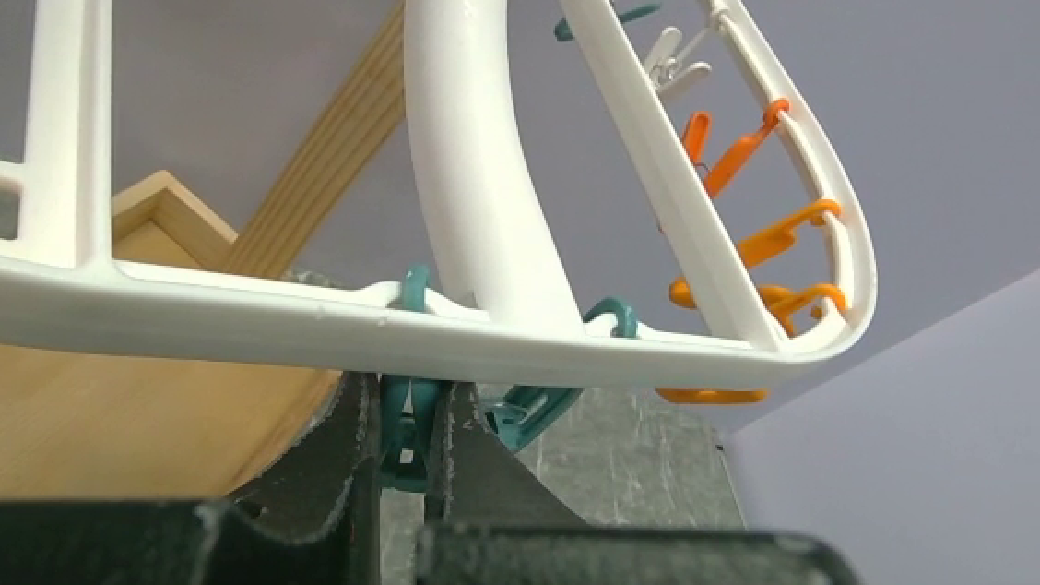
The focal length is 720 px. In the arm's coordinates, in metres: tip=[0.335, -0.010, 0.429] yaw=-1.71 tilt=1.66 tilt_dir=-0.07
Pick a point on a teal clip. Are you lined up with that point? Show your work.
Teal clip: pixel (530, 408)
Where the gripper would land if it went straight down: (422, 378)
Offset right in the image ≈ 0.025 m
Offset up in the image ≈ 0.001 m
Image right, in the arm's axes = (cos(yaw), sin(yaw)) = (cos(-1.71), sin(-1.71)) = (-0.139, -0.990)
Image up, in the arm's axes = (-sin(yaw), cos(yaw)) = (0.990, -0.139)
Move = offset right × image right + offset up × image up = 0.025 × (-0.139, -0.990) + 0.001 × (0.990, -0.139) = (-0.002, -0.025) m
Target = tip + move = (0.335, -0.010) + (-0.002, -0.025) = (0.333, -0.035) m
Distance to move = √((-0.002)² + (-0.025)²) = 0.025 m
Lined up (within 0.02 m)? 0.025 ≥ 0.02, so no
